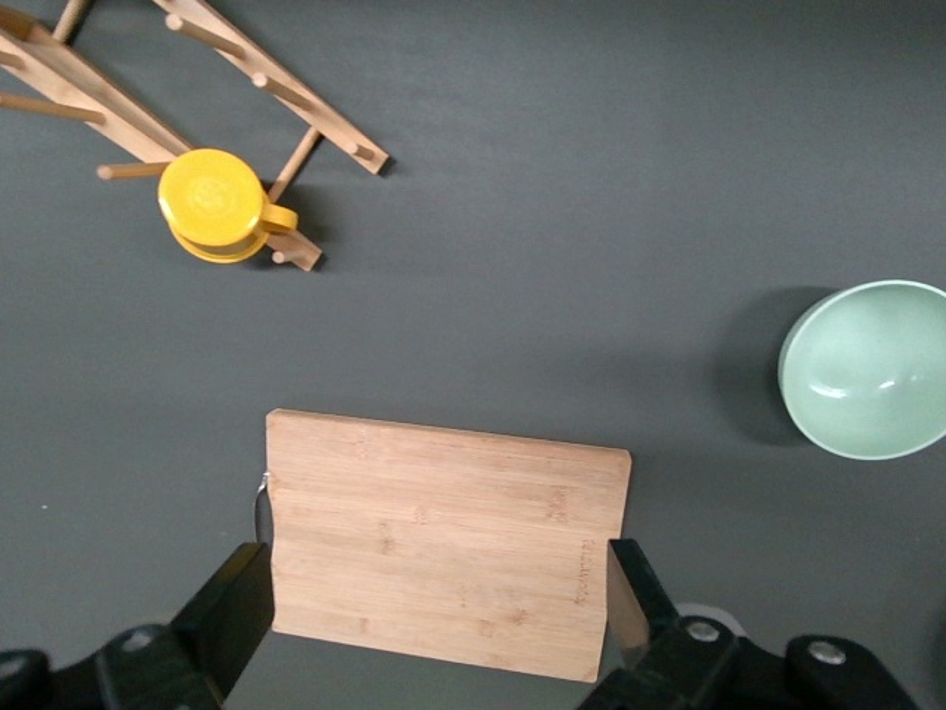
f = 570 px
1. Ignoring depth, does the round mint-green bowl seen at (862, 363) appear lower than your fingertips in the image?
No
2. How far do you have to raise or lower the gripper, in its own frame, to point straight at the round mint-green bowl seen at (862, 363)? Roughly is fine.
4 centimetres up
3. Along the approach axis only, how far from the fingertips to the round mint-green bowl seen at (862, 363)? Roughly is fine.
30 centimetres
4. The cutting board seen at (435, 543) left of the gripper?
Yes
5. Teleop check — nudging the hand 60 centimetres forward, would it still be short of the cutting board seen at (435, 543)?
No
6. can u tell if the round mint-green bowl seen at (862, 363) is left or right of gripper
Right
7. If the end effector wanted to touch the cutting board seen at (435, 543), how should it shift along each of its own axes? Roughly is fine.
3 centimetres left; 14 centimetres down; 36 centimetres forward
